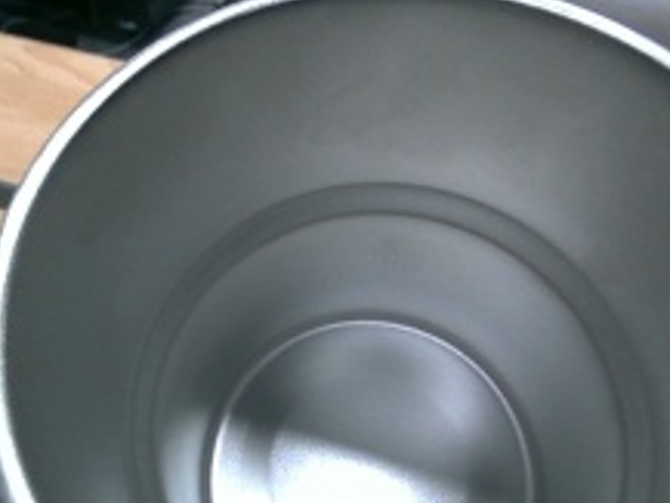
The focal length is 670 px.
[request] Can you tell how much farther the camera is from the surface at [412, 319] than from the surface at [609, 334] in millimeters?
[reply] 38 millimetres
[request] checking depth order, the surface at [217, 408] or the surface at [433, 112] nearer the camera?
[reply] the surface at [433, 112]
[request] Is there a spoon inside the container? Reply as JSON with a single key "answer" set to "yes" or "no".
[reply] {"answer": "no"}
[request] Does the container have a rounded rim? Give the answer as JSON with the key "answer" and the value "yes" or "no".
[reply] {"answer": "yes"}
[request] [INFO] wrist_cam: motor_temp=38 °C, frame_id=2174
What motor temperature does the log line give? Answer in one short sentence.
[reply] The motor temperature is 38 °C.
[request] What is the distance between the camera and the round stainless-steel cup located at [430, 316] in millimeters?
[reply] 123 millimetres
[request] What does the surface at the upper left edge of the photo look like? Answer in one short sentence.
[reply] It looks like light brown wood.
